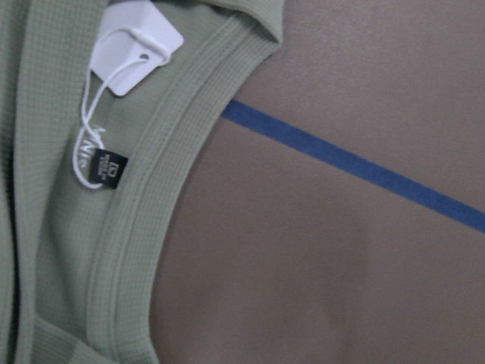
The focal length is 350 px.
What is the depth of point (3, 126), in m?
0.145
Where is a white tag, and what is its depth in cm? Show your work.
Pixel: (135, 32)
Endpoints: (95, 73), (160, 13)
Apparent span = sqrt((160 - 95)**2 + (73 - 13)**2) = 88 px
Actual span ~ 4.0 cm
Distance from the camera = focal length * actual span / apparent span = 350 * 4.0 / 88 = 15.9 cm
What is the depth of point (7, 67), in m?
0.145
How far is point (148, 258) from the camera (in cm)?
15.7
